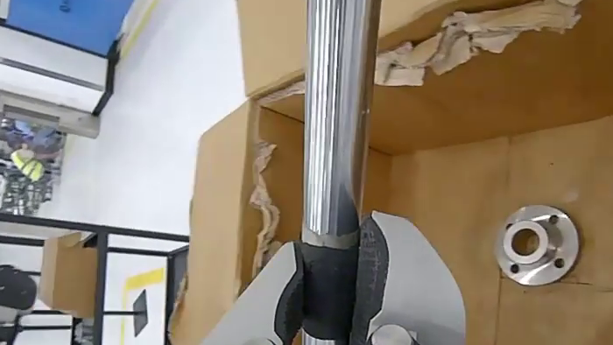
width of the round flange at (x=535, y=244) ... 5 cm
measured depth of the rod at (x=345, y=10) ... 8 cm
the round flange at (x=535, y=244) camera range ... 29 cm
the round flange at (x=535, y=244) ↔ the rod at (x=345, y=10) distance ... 25 cm
